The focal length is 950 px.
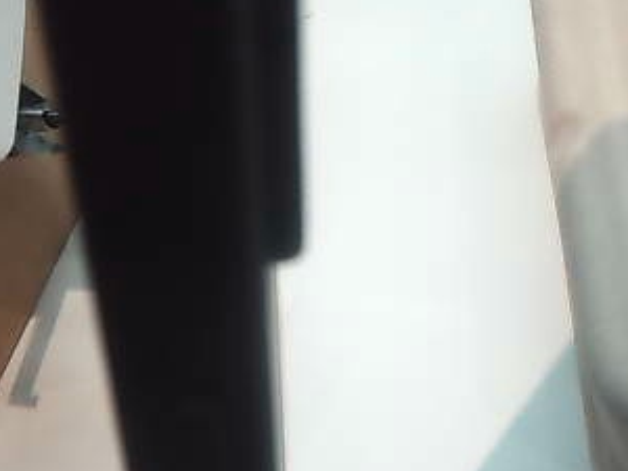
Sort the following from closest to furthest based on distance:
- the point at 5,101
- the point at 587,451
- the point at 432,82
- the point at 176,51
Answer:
1. the point at 176,51
2. the point at 587,451
3. the point at 5,101
4. the point at 432,82

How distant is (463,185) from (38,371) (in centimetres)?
19.6

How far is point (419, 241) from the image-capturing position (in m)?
0.293

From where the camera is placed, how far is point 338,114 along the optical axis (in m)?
0.346

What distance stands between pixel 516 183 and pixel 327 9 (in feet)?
0.444

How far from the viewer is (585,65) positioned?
21.8 centimetres

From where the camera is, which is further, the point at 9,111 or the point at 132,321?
the point at 9,111

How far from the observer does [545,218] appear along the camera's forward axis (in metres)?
0.267

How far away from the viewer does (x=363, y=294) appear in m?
0.297

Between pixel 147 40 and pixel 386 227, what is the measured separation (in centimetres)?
26.1

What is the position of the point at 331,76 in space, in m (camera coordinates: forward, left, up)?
(0.358, -0.007, 0.059)

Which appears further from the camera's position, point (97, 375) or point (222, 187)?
point (97, 375)

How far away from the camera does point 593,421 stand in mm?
226

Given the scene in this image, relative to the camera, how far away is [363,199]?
1.040 feet

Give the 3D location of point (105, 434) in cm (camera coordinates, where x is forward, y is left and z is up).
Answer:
(34.1, 7.5, -7.2)

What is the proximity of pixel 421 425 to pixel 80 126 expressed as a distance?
224 millimetres

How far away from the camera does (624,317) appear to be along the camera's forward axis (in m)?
0.182

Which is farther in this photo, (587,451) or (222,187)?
(587,451)

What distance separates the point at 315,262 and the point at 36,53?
158 mm

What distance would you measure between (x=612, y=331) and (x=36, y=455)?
250 mm

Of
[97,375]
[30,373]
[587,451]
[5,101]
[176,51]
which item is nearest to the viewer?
[176,51]

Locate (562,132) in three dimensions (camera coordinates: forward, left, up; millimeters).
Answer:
(214, -56, 23)

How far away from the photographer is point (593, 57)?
0.218 metres
